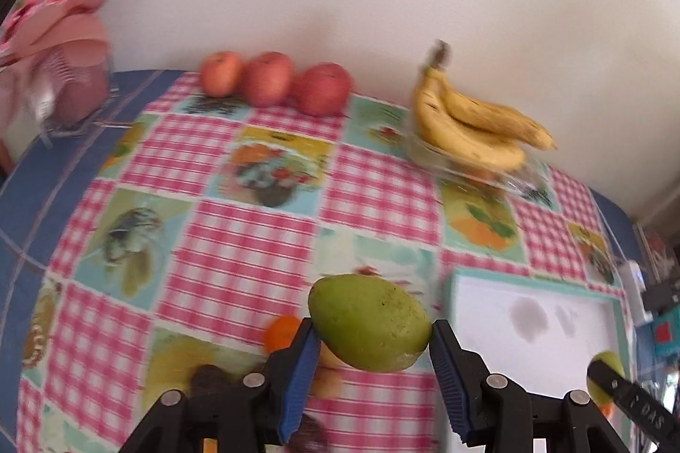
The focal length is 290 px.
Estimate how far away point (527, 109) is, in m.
0.38
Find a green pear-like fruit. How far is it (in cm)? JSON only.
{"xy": [375, 328], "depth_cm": 9.8}
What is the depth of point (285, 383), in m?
0.07
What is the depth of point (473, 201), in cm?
33.7
